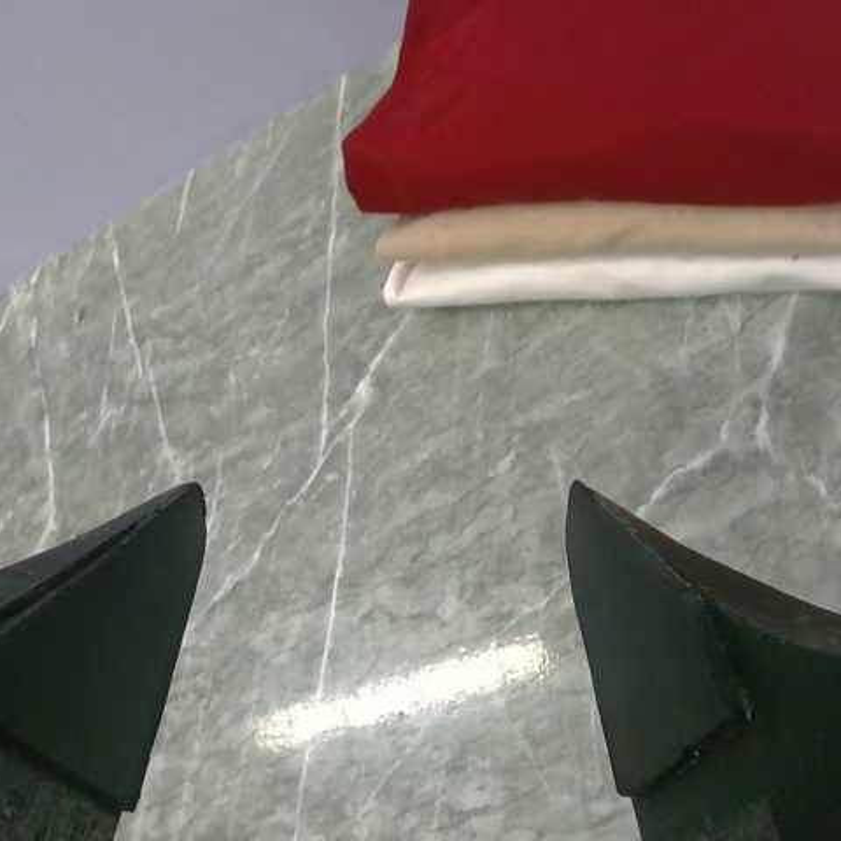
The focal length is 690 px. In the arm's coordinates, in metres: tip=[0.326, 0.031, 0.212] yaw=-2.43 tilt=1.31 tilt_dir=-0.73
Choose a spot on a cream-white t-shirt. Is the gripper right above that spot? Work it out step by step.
Cream-white t-shirt: pixel (638, 277)
Where the gripper would land: (598, 613)
Gap right in the picture: about 0.042 m
Gap up in the picture: about 0.156 m
Picture right, in the arm's axes = (cos(yaw), sin(yaw)) = (cos(-2.43), sin(-2.43)) = (-0.757, -0.653)
Picture up, in the arm's axes = (-sin(yaw), cos(yaw)) = (0.653, -0.757)
Move = gap right * picture right + gap up * picture up = 0.042 * (-0.757, -0.653) + 0.156 * (0.653, -0.757) = (0.070, -0.146) m
Goal = tip + move = (0.326, 0.031) + (0.070, -0.146) = (0.396, -0.115) m
Length of the move = sqrt(0.070^2 + (-0.146)^2) = 0.162 m
Lined up (within 0.02 m)? 0.162 >= 0.02, so no
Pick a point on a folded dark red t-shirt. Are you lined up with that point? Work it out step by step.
Folded dark red t-shirt: pixel (656, 97)
Where the gripper would land: (598, 613)
Gap right in the picture: about 0.067 m
Gap up in the picture: about 0.199 m
Picture right, in the arm's axes = (cos(yaw), sin(yaw)) = (cos(-2.43), sin(-2.43)) = (-0.757, -0.653)
Picture up, in the arm's axes = (-sin(yaw), cos(yaw)) = (0.653, -0.757)
Move = gap right * picture right + gap up * picture up = 0.067 * (-0.757, -0.653) + 0.199 * (0.653, -0.757) = (0.079, -0.194) m
Goal = tip + move = (0.326, 0.031) + (0.079, -0.194) = (0.405, -0.163) m
Length of the move = sqrt(0.079^2 + (-0.194)^2) = 0.209 m
Lined up (within 0.02 m)? 0.209 >= 0.02, so no
